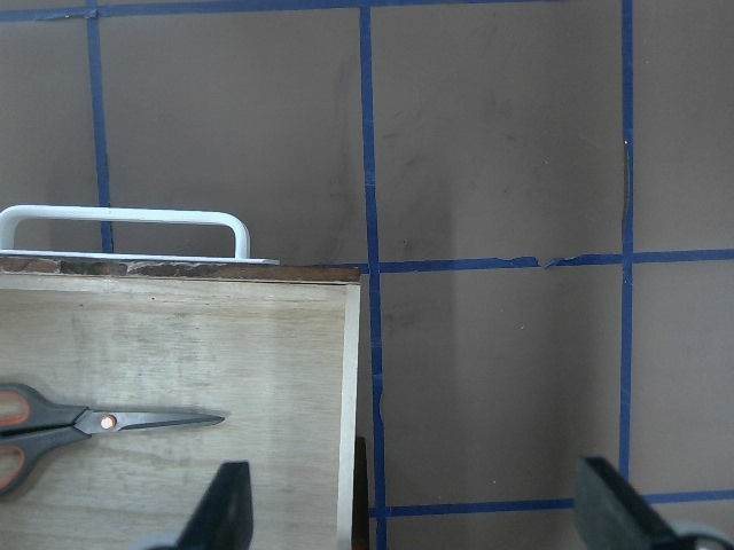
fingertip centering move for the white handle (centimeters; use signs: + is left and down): (25, -8)
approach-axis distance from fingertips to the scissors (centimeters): 20
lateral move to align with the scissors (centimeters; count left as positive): 24
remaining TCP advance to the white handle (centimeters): 19
